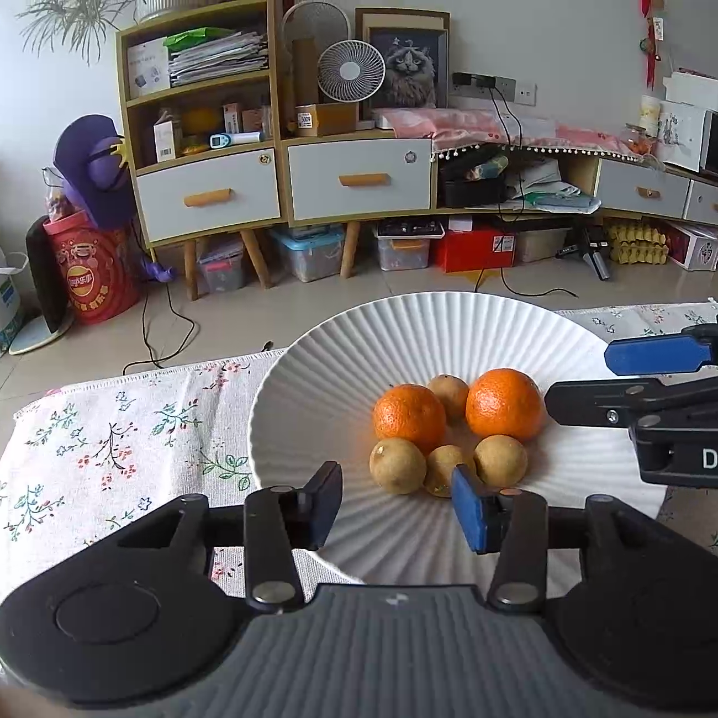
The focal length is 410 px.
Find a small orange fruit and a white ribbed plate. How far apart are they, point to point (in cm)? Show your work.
Small orange fruit: at (505, 402), depth ~ 18.9 cm
White ribbed plate: at (312, 410), depth ~ 20.6 cm
Difference in the image plane ~ 9.4 cm
Depth difference = 20.6 - 18.9 = 1.7 cm
Straight-line distance = sqrt(difference in the image plane**2 + depth difference**2) = sqrt(9.4**2 + 1.7**2) = 9.6 cm
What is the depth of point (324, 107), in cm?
79.6
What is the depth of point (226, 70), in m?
0.660
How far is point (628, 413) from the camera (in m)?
0.115
